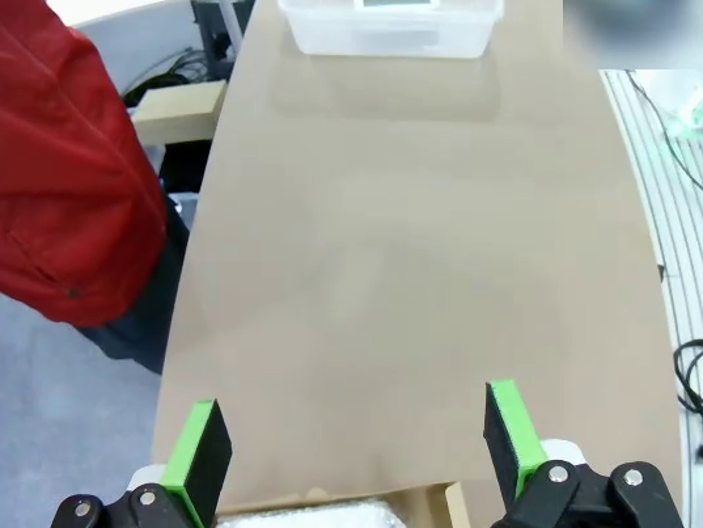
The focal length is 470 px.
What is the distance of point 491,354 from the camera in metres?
0.493

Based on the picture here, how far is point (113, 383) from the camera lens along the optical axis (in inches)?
57.13

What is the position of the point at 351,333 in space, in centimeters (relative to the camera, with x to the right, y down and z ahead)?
(0.0, 7.5, 51.4)

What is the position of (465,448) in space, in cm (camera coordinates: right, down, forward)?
(11.7, 18.8, 45.3)

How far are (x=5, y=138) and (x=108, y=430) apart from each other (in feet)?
4.157

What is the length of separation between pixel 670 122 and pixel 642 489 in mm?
963

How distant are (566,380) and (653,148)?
568 mm

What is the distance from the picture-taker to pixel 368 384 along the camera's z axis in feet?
1.604

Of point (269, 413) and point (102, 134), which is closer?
point (269, 413)

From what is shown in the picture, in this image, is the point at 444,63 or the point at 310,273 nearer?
the point at 310,273

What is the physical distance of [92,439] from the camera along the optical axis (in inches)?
53.85

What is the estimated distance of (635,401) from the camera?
1.491 ft

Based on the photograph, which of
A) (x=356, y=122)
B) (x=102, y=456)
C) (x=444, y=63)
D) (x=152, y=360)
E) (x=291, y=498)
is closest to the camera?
(x=291, y=498)

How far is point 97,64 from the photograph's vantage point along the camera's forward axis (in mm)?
548

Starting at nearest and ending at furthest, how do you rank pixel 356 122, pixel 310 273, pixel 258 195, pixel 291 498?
pixel 291 498 → pixel 310 273 → pixel 258 195 → pixel 356 122

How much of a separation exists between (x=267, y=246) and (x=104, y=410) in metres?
1.236

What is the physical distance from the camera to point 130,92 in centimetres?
190.4

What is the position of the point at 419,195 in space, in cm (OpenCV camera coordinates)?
(8.5, -8.5, 58.3)

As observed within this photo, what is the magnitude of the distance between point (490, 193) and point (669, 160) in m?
0.477

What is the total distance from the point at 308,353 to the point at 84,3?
98.8 centimetres

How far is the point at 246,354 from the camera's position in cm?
51.0

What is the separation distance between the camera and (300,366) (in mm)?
501
